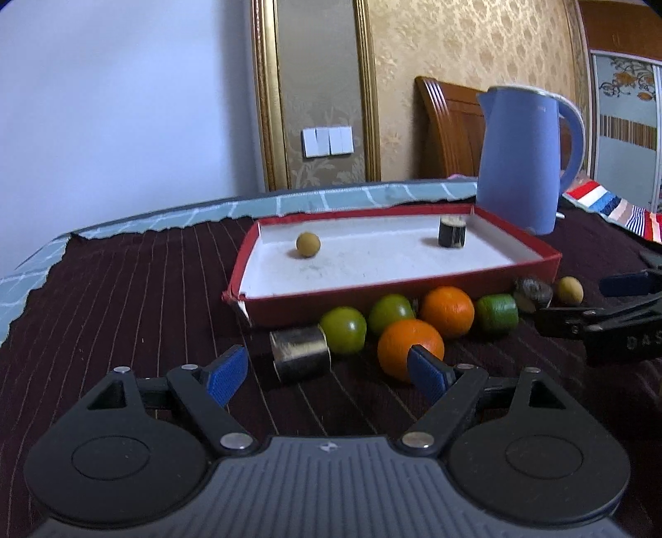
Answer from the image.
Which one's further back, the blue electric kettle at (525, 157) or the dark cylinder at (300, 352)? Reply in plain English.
In terms of distance to the camera, between the blue electric kettle at (525, 157) and the dark cylinder at (300, 352) the larger belongs to the blue electric kettle.
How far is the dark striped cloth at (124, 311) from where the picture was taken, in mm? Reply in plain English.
The dark striped cloth at (124, 311) has a depth from the camera of 279 millimetres.
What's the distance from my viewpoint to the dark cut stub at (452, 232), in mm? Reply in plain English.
The dark cut stub at (452, 232) lies at roughly 349 millimetres from the camera.
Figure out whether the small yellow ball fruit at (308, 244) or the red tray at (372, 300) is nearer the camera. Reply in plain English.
Of the red tray at (372, 300) and the small yellow ball fruit at (308, 244), nearest the camera position is the red tray.
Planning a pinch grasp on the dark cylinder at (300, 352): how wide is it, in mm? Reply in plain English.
The span of the dark cylinder at (300, 352) from edge to edge is 35 millimetres.
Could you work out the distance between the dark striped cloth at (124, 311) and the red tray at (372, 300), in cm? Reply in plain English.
The direct distance between the dark striped cloth at (124, 311) and the red tray at (372, 300) works out to 26 centimetres.
